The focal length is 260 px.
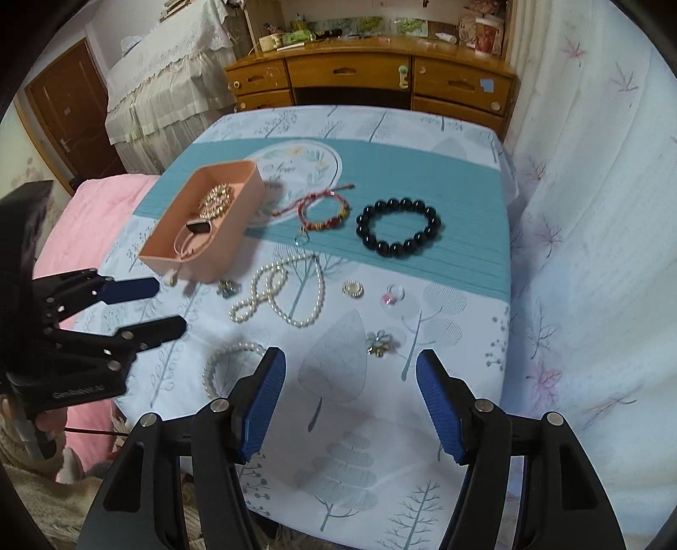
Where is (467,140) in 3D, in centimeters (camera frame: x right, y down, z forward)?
(24.4, -31.5, 44.0)

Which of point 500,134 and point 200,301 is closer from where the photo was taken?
point 200,301

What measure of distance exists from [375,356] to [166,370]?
0.912 ft

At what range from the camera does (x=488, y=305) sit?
0.914ft

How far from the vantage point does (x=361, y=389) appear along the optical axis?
252mm

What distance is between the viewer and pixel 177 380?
0.27 m

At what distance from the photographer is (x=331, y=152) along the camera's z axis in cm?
44.7

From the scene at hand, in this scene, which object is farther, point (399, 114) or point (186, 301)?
point (399, 114)

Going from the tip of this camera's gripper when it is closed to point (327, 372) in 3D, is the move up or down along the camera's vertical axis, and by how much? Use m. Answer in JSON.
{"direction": "down", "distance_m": 0.049}

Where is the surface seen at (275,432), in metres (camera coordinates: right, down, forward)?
(-0.078, 0.147, 0.236)

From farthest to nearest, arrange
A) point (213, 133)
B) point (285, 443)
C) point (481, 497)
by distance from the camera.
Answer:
1. point (213, 133)
2. point (285, 443)
3. point (481, 497)

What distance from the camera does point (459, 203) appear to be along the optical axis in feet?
1.18

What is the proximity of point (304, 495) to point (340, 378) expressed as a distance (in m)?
0.14

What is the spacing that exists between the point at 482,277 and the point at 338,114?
507 mm

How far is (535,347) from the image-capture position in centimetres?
38.5

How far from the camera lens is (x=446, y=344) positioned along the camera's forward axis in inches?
10.39

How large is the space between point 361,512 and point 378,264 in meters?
0.29

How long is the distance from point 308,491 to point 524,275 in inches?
21.34

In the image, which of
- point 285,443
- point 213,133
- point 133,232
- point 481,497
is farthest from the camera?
point 213,133

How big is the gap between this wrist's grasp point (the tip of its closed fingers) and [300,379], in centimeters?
15.5

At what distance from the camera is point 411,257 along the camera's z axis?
32.1 centimetres

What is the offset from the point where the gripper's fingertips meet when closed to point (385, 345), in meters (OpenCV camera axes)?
(0.036, 0.021, 0.142)

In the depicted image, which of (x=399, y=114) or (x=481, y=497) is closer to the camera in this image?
(x=481, y=497)

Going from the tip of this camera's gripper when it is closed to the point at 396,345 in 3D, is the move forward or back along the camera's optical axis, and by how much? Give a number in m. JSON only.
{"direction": "forward", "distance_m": 0.141}

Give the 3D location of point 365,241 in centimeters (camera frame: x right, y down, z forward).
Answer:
(1.9, -6.2, 32.6)

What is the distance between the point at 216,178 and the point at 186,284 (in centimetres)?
22.8

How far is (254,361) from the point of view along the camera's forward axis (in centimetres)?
27.3
